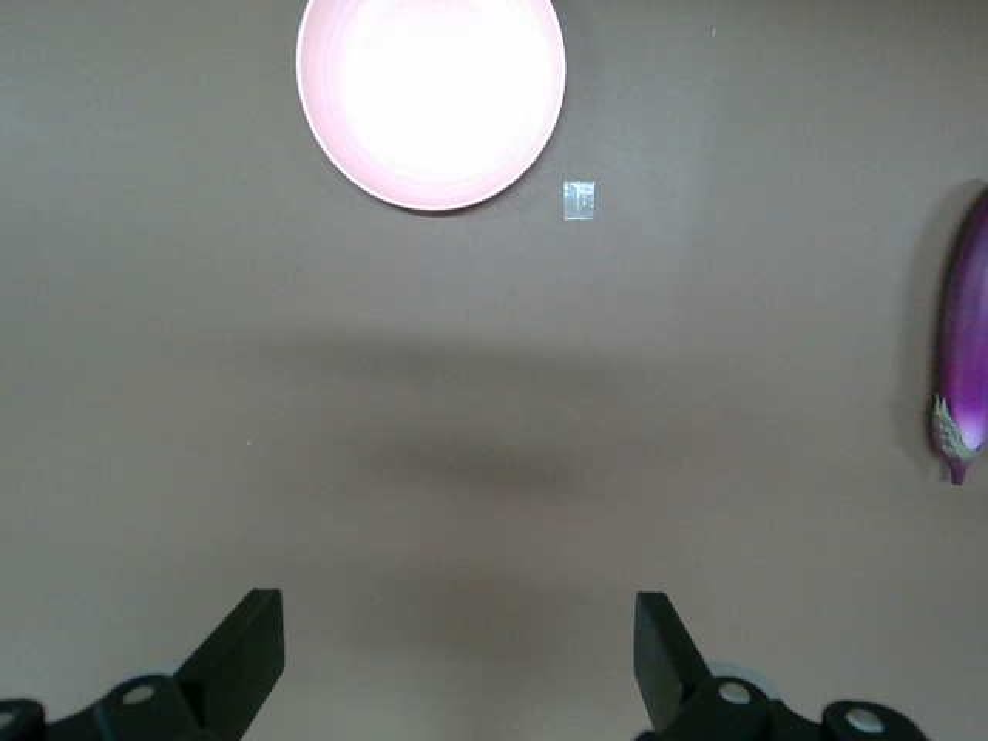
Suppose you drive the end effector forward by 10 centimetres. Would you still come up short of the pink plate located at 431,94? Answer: yes
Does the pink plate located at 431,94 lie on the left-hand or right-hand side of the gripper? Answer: left
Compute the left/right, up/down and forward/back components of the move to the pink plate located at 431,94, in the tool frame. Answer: left 4.2 centimetres, up 25.2 centimetres, forward 31.6 centimetres
